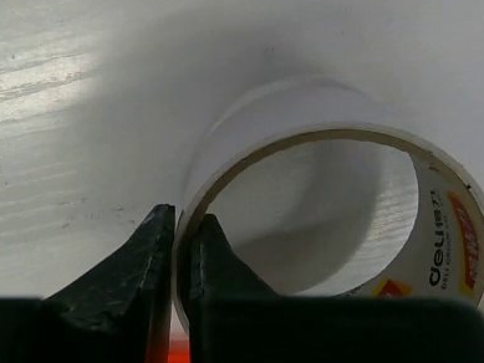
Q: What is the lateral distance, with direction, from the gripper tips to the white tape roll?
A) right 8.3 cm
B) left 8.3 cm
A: A) right 8.3 cm
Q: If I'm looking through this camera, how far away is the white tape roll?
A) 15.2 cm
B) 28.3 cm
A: A) 15.2 cm
